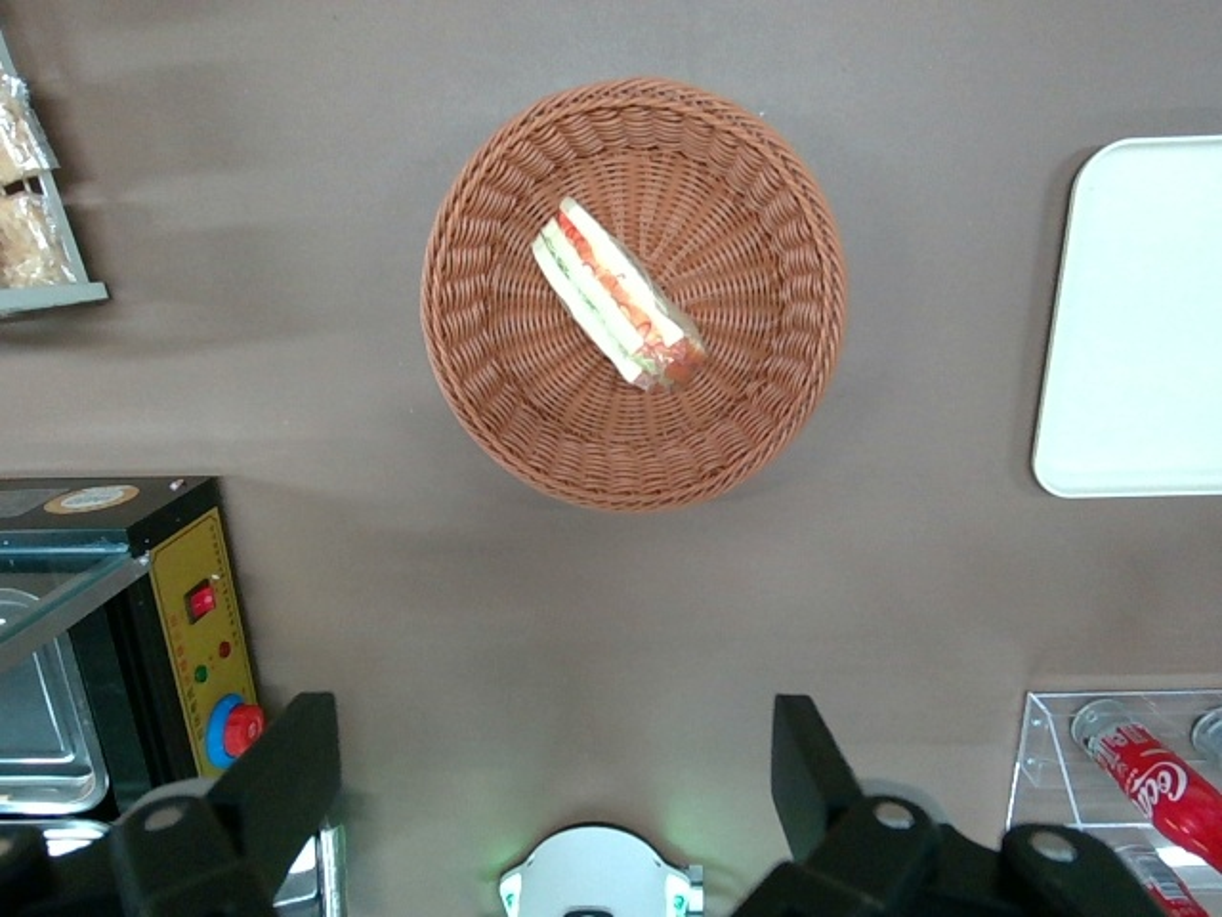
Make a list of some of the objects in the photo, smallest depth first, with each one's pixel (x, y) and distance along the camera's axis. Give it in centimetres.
- wrapped sandwich: [650, 342], 44.6 cm
- gray rack: [21, 298], 50.9 cm
- brown wicker basket: [713, 201], 52.4 cm
- red coke bottle: [1175, 797], 55.5 cm
- white tray: [1131, 404], 57.5 cm
- metal tray: [50, 753], 60.3 cm

